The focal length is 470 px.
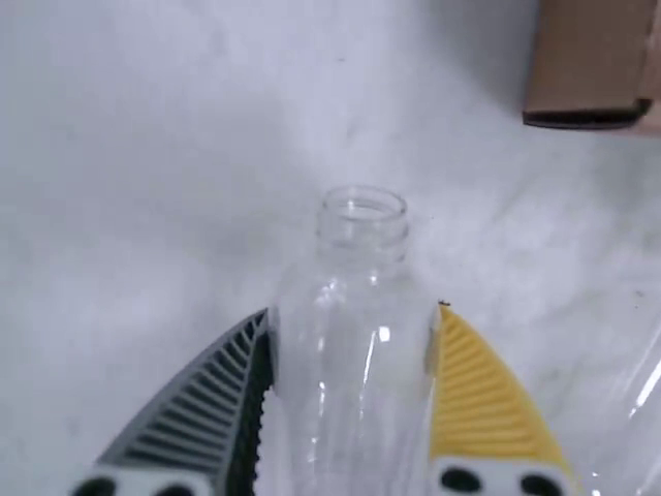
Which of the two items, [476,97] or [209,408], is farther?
[476,97]

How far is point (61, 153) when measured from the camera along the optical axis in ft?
0.461

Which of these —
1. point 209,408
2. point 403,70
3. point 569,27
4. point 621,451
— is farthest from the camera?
point 621,451

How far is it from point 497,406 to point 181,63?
0.122m

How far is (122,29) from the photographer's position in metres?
0.134

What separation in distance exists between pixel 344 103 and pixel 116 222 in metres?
0.079

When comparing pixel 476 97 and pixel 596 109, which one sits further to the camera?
pixel 476 97

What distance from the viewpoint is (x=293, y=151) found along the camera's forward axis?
0.466 feet

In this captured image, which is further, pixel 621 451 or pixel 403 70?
pixel 621 451

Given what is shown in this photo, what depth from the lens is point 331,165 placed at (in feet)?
0.470

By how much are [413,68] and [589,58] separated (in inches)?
1.89

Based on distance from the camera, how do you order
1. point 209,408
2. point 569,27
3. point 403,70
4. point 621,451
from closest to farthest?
point 209,408, point 569,27, point 403,70, point 621,451

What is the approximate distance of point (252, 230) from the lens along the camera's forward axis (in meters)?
0.147

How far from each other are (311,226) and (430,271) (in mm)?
41

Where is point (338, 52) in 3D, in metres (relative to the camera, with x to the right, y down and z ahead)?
(0.002, -0.058, 0.137)

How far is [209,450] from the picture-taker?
83mm

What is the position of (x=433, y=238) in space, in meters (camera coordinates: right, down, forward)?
(0.032, -0.004, 0.149)

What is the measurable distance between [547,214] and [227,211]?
0.101 m

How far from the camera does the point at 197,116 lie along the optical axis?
0.139 m

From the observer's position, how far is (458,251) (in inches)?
5.92

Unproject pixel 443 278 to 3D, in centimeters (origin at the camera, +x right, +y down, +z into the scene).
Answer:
(3.7, 1.0, 15.2)

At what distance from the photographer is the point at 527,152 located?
0.473ft

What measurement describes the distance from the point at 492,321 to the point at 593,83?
8.0 centimetres
